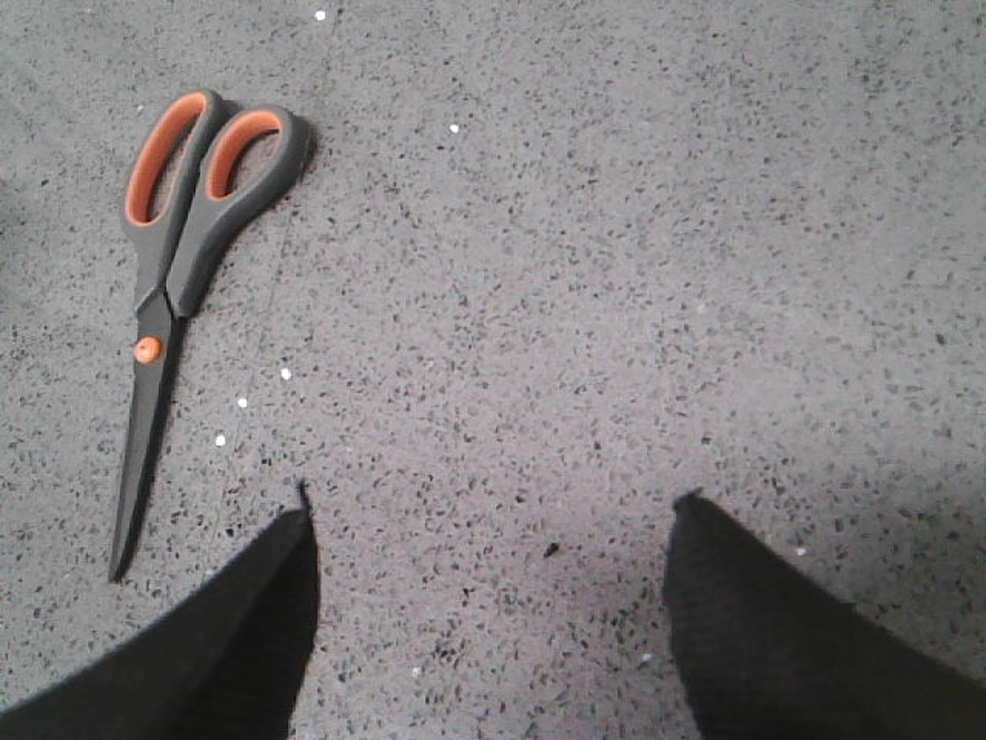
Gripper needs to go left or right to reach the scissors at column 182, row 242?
left
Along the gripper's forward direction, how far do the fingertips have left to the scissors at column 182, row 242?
approximately 19.5 cm
